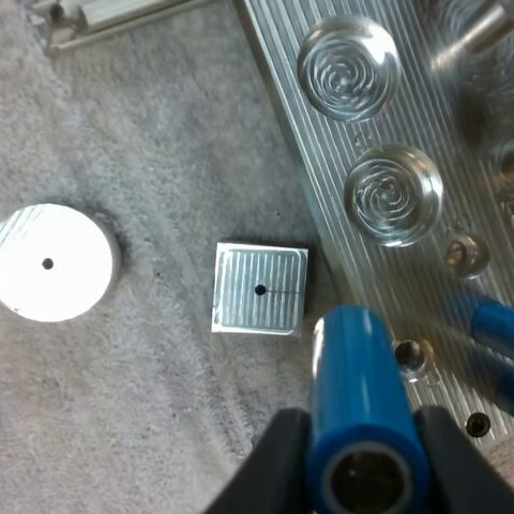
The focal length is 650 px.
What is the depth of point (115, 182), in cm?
30.0
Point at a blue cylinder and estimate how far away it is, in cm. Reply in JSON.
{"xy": [367, 465], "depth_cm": 8.7}
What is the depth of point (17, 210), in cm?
29.6
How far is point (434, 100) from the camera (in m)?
0.259
